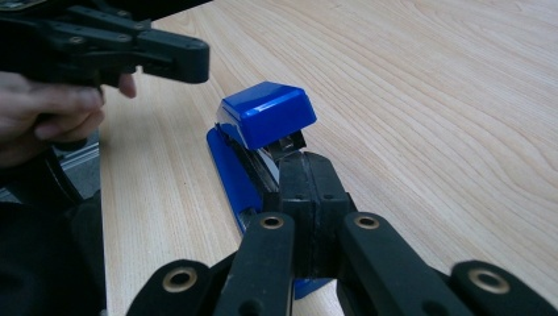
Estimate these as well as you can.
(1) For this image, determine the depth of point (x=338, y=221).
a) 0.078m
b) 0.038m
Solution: a
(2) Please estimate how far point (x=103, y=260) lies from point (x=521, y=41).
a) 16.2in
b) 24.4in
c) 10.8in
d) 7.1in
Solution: a
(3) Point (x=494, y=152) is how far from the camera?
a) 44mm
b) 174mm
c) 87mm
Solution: b
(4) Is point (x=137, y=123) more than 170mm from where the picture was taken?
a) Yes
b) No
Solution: a
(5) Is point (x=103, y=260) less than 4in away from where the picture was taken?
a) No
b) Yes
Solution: a
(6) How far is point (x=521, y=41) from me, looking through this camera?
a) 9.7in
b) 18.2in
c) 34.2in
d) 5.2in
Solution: a
